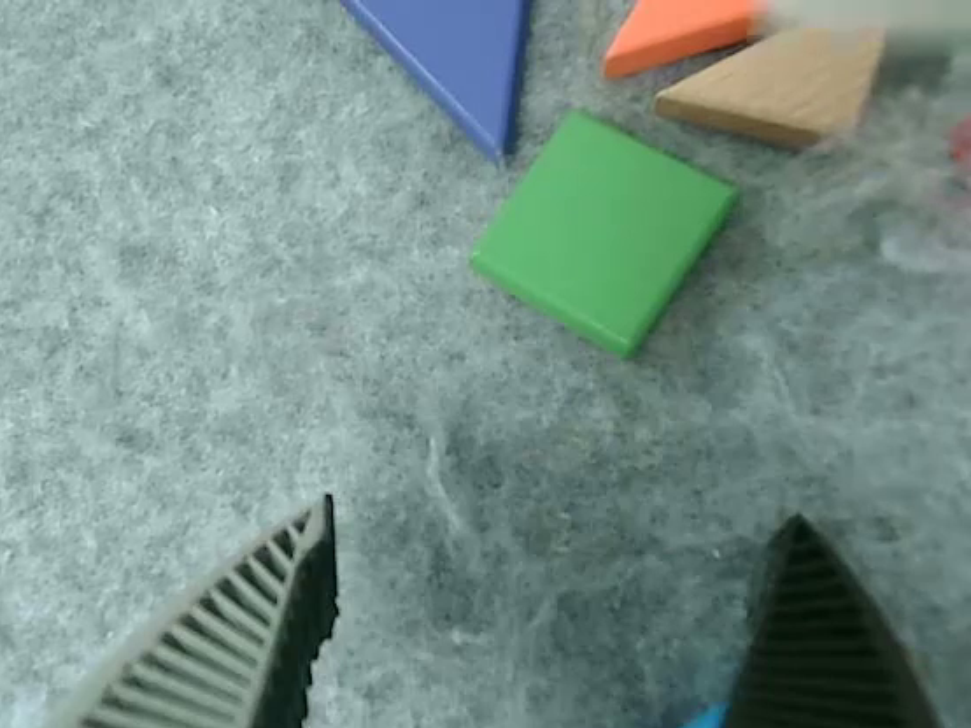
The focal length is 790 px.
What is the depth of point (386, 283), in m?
0.162
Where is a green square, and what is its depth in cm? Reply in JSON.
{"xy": [595, 241], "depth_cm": 14.3}
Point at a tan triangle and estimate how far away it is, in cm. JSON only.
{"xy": [793, 88], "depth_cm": 14.0}
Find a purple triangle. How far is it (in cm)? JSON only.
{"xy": [458, 44], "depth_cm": 15.7}
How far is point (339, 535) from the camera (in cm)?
15.5
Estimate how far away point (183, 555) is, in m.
0.163
